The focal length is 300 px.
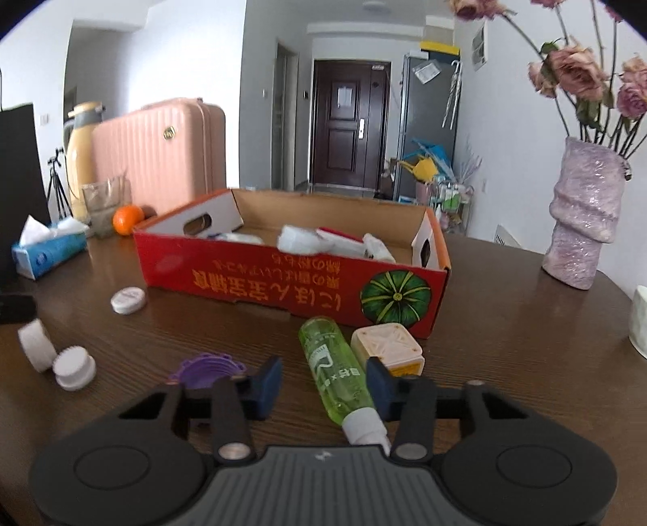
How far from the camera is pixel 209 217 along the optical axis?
41.9 cm

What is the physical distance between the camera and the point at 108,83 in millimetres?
2261

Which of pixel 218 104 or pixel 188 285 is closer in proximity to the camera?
pixel 188 285

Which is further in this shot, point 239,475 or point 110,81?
point 110,81

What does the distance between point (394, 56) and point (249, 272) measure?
4.753 meters

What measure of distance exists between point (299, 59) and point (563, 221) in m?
4.254

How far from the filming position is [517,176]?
3.469 feet

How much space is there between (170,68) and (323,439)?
11.378 feet

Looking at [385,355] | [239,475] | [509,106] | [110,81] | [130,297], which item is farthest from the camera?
[110,81]

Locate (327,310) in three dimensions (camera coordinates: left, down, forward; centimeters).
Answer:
(-0.3, 1.6, 26.8)

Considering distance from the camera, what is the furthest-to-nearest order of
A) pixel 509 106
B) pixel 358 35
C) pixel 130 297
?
1. pixel 358 35
2. pixel 509 106
3. pixel 130 297

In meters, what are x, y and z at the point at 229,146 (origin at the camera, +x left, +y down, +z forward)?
(0.902, -1.378, 2.512)

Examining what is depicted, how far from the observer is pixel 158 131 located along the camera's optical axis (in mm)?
429

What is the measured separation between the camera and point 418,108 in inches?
93.31

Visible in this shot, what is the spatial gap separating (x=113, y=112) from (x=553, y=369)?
4.198m

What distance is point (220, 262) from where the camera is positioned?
0.881 feet

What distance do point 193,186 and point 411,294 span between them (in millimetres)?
440

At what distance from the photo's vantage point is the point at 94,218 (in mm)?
456

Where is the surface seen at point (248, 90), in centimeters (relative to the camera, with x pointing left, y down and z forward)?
(72.8, -194.6, 236.2)

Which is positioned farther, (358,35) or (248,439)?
(358,35)

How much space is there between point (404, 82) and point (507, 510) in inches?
122.38

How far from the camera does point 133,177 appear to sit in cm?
48.3

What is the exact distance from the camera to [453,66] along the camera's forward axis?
2038 millimetres
